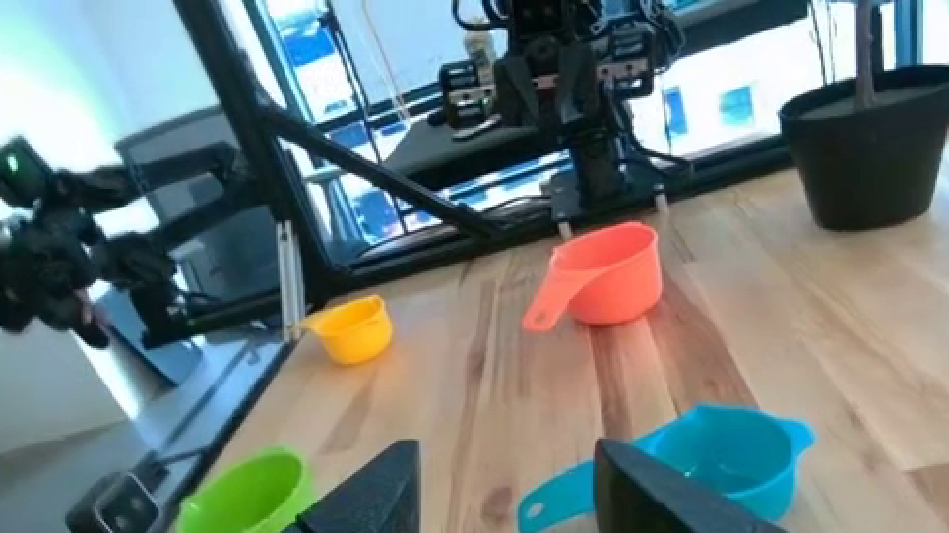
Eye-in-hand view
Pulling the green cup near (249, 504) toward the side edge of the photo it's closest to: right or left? left
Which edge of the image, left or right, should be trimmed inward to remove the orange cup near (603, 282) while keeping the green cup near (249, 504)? right
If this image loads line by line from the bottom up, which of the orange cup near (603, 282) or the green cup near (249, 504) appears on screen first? the green cup
